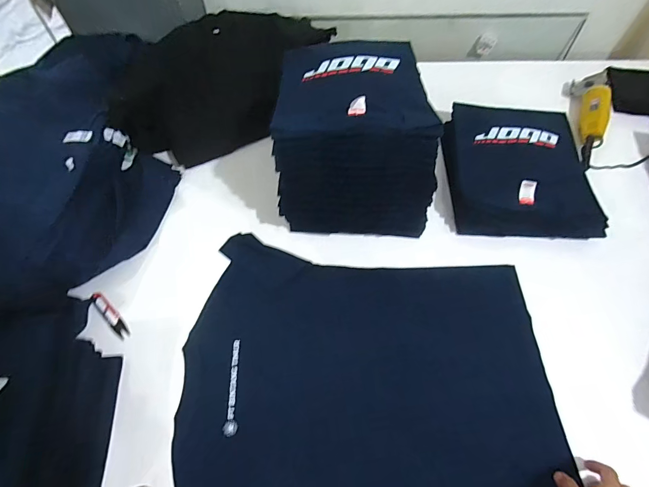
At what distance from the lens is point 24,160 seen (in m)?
0.75

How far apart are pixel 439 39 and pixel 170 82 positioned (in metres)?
0.93

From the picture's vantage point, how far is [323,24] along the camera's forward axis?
100.2 centimetres

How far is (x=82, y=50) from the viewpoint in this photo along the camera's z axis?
2.827 ft

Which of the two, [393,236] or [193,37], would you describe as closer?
[393,236]

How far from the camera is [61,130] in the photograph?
776 mm

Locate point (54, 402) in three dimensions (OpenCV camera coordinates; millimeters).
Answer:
(-417, 245, 530)

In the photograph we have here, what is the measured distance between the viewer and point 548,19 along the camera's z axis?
1.19 meters

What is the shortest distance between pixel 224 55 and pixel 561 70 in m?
1.01

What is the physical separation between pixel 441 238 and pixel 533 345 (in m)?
0.27

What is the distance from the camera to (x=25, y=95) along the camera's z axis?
812 mm

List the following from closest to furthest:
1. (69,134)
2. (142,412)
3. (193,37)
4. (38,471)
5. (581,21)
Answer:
(38,471) → (142,412) → (69,134) → (193,37) → (581,21)

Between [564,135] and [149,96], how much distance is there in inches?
40.79

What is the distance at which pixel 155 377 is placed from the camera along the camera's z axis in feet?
2.05

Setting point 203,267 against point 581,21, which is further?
point 581,21

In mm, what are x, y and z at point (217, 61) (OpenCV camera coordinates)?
(-282, -478, 901)

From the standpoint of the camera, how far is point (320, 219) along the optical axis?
2.427 ft

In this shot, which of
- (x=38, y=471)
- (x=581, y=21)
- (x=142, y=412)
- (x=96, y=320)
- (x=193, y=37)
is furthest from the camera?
(x=581, y=21)

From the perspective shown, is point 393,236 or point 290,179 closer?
point 290,179

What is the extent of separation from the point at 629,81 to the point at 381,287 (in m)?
1.20

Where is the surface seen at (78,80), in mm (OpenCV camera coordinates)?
(-598, -395, 830)

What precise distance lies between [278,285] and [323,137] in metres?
0.30

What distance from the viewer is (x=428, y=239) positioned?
2.513 ft
